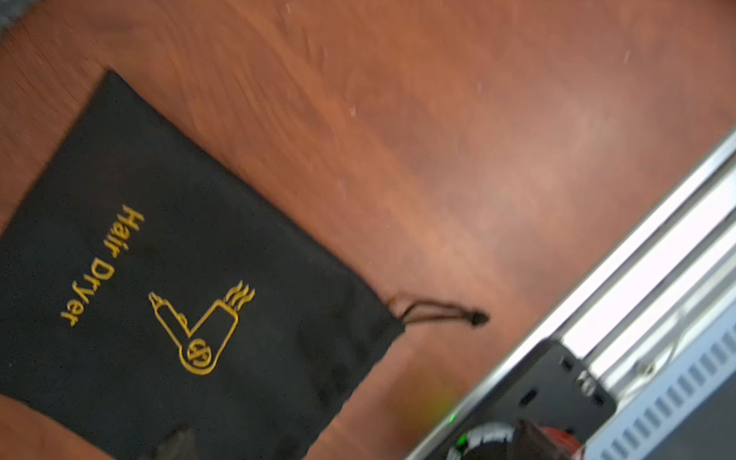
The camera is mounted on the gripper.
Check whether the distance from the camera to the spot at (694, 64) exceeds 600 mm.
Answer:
no
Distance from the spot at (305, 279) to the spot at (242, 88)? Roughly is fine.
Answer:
The distance is about 127 mm.
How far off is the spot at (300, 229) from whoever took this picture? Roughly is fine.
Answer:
About 262 mm from the camera.
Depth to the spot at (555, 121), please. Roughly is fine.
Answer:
It's about 271 mm away.
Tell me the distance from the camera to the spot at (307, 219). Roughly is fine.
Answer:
About 265 mm from the camera.
